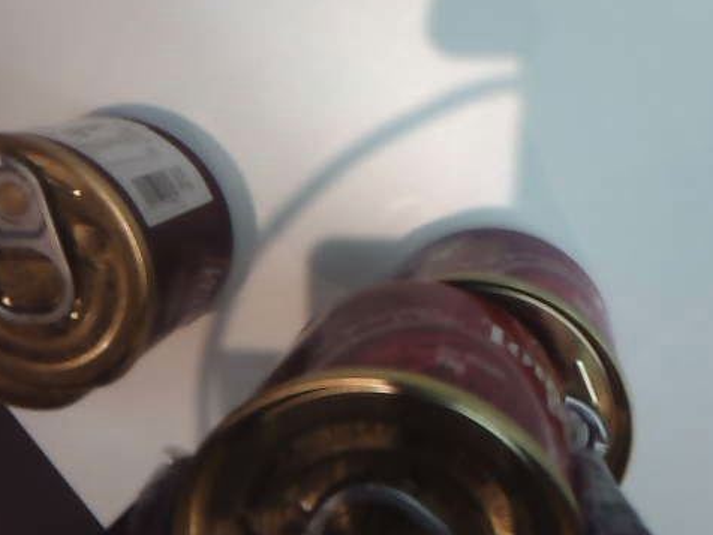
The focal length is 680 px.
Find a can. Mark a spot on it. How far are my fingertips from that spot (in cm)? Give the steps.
Where the fingertips would meet: at (389, 464), depth ~ 9.6 cm
Can: at (101, 237), depth ~ 12.7 cm
Forward = object depth - fingertip depth = 12.7 - 9.6 = 3.1 cm
Right of the fingertips ~ -5.6 cm
Down from the fingertips ~ -3.0 cm
Distance = sqrt(forward**2 + right**2 + down**2) = sqrt(3.1**2 + (-5.6)**2 + (-3.0)**2) = 7.1 cm
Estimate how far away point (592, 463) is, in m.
0.091
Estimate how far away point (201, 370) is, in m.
0.172
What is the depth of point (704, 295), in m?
0.151
